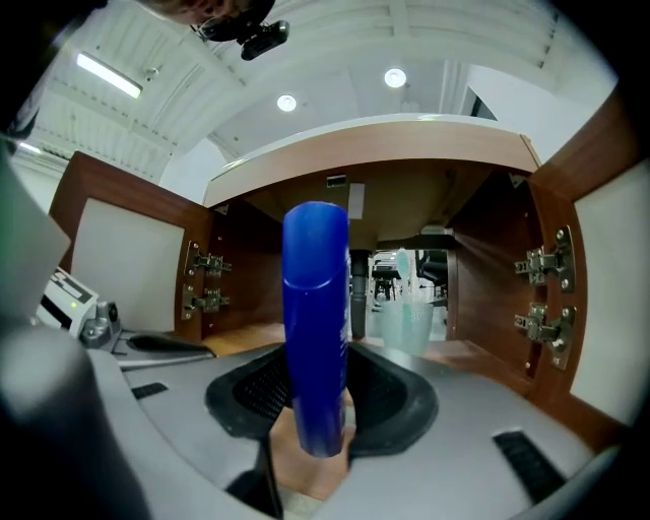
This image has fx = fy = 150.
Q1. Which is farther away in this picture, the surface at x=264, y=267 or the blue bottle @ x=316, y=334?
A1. the surface at x=264, y=267

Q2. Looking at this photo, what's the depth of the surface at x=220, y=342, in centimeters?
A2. 25.6 centimeters

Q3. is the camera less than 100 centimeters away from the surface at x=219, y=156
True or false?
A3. false

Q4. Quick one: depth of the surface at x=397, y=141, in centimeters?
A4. 13.4 centimeters

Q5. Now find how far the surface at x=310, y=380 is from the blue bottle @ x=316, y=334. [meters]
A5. 0.031 meters

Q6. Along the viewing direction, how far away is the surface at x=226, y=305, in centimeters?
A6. 31.6 centimeters

